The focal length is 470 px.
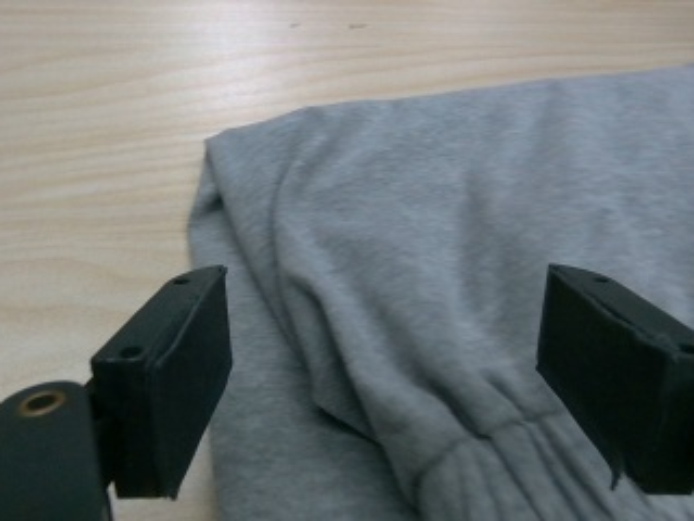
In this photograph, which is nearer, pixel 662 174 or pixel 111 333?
pixel 111 333

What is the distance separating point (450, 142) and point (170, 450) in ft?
0.487

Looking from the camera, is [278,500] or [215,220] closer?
[278,500]

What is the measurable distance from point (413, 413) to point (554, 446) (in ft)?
0.097

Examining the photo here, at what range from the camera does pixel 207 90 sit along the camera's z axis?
202mm

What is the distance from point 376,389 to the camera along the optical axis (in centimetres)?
10.8

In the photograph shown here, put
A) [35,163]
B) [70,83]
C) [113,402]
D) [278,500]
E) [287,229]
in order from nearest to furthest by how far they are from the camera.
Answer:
[113,402]
[278,500]
[287,229]
[35,163]
[70,83]

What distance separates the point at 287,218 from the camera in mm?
150

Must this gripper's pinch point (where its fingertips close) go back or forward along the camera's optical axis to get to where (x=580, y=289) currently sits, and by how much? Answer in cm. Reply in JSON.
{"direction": "back", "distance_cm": 3.5}

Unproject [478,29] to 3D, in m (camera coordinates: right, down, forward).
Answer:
(0.073, -0.129, 0.262)

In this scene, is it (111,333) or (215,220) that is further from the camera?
(215,220)

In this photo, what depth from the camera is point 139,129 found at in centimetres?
18.5

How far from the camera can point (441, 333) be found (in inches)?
4.45

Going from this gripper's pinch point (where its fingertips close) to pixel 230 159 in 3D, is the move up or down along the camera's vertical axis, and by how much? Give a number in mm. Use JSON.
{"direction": "up", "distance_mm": 44}

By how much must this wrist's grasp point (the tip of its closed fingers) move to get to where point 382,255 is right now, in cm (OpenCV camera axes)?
(0.0, -0.9, 2.5)

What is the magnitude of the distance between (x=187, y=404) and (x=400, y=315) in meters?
0.060

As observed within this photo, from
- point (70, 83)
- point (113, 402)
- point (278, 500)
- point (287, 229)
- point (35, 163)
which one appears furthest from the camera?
point (70, 83)

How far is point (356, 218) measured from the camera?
0.504 feet

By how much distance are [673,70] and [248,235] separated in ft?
0.668

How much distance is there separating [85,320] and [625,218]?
0.571 ft

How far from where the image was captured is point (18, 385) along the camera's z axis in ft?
0.424

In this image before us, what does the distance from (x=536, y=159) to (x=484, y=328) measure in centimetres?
8.4

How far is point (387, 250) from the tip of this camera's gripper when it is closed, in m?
0.029

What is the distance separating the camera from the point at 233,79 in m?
0.209

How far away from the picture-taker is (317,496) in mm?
126

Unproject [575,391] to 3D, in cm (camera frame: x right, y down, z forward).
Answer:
(3.9, 2.2, 7.9)

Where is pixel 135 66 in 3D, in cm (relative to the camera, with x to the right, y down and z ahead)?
(-9.2, -8.4, 20.4)
